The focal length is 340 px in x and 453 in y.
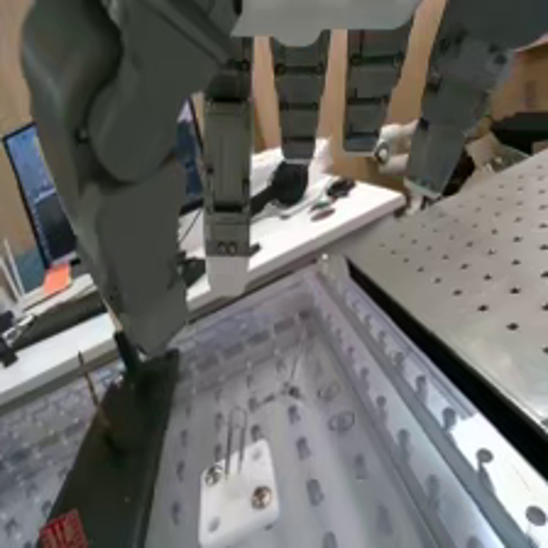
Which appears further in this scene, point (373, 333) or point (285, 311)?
point (285, 311)

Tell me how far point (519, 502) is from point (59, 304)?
112.0 cm

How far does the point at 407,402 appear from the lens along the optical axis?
0.188 metres

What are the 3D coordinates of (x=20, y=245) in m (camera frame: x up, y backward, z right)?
(0.154, -2.521, -1.949)

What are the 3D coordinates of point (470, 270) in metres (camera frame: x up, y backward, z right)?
(0.002, -0.268, 0.156)

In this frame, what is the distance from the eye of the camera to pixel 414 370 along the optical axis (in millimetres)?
203

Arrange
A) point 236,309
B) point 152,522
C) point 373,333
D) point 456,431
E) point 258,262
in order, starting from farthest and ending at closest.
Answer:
1. point 258,262
2. point 236,309
3. point 373,333
4. point 152,522
5. point 456,431

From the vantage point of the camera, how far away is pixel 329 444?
0.608 ft

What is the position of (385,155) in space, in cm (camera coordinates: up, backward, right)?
(65.4, -246.9, 79.5)

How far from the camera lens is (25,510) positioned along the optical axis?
9.22 inches

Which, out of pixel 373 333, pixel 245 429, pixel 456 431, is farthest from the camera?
pixel 373 333

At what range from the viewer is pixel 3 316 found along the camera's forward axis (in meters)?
0.962

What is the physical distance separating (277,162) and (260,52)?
1.498 meters

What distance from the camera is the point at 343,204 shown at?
790 mm

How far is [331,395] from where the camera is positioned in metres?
0.215

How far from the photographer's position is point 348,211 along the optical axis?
73.7 centimetres

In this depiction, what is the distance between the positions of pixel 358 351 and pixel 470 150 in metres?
2.652

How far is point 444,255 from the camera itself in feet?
0.999

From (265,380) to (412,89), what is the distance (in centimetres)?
291.4

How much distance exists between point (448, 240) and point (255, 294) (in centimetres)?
20.5

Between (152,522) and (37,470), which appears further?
(37,470)

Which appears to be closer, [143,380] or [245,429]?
[245,429]

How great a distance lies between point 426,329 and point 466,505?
0.359 ft
